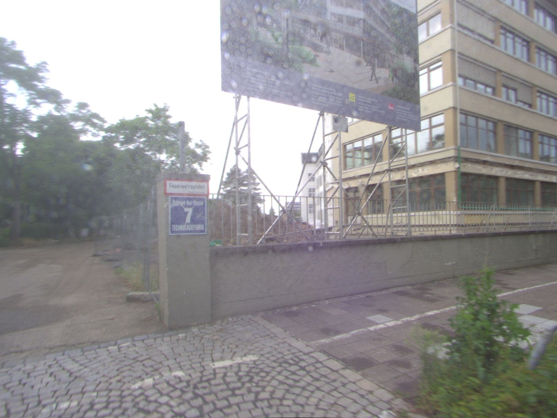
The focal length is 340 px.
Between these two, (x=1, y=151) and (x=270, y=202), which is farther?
(x=1, y=151)

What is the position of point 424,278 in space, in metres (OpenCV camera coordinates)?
(3.10, 1.42, 7.05)

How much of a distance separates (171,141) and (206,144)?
2936 millimetres

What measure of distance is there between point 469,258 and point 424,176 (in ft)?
59.8

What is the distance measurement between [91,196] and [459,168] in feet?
116

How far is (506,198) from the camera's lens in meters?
25.5

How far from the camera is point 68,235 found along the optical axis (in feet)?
129

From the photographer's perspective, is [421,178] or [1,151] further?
[1,151]

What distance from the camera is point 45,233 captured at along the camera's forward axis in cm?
3271

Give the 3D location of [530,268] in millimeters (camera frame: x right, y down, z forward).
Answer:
(6903, 1572, 8961)

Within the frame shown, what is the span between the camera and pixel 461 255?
25.2ft

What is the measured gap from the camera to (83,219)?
4633 cm

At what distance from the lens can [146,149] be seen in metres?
29.7

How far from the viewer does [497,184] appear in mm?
25543

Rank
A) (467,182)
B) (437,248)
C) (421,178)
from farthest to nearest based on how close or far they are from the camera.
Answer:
1. (421,178)
2. (467,182)
3. (437,248)

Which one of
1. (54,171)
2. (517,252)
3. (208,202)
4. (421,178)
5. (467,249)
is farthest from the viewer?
(54,171)

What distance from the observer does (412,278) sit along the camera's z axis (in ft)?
22.5

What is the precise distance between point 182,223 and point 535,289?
6.65 m

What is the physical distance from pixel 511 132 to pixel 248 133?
30.0 metres

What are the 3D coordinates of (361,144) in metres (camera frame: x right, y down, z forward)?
(7.94, -5.93, 32.47)

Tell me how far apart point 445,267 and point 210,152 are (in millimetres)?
26165

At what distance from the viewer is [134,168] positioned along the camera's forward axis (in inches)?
1316

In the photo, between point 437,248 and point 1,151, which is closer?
point 437,248
